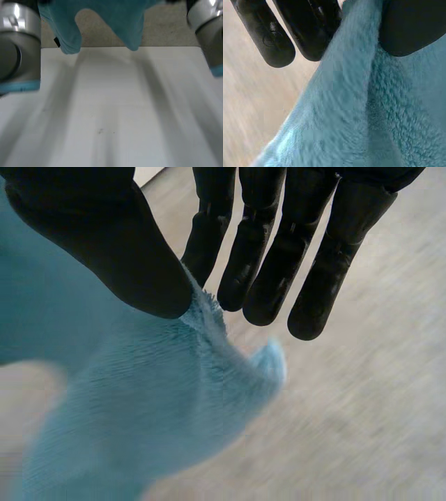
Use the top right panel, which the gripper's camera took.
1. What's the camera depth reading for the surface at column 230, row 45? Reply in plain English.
Somewhere near 80.2 cm.
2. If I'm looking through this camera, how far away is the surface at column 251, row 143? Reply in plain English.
Estimated at 68.8 cm.
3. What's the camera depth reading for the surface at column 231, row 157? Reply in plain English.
About 69.1 cm.
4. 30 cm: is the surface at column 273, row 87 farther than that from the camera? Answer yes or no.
Yes
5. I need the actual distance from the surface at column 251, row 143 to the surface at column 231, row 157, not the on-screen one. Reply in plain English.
Roughly 6.7 cm in a straight line.
